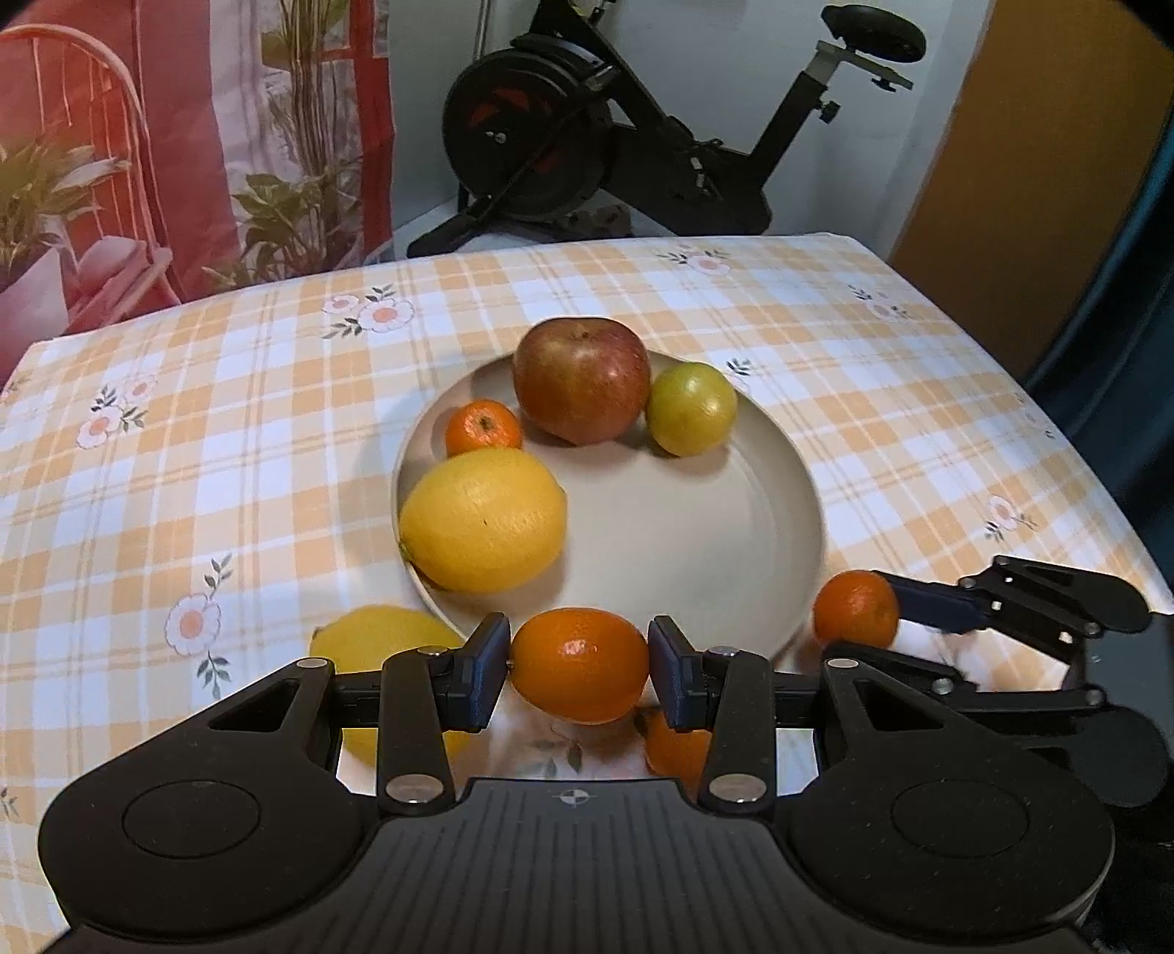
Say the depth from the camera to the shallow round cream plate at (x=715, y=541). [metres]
~0.254 m.
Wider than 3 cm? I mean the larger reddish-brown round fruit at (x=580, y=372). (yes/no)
Yes.
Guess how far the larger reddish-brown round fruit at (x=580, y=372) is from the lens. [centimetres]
~23.7 cm.
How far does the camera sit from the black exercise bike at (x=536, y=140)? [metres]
~1.096 m.
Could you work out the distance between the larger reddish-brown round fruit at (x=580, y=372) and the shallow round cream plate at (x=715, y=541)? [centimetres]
~10.1 cm.
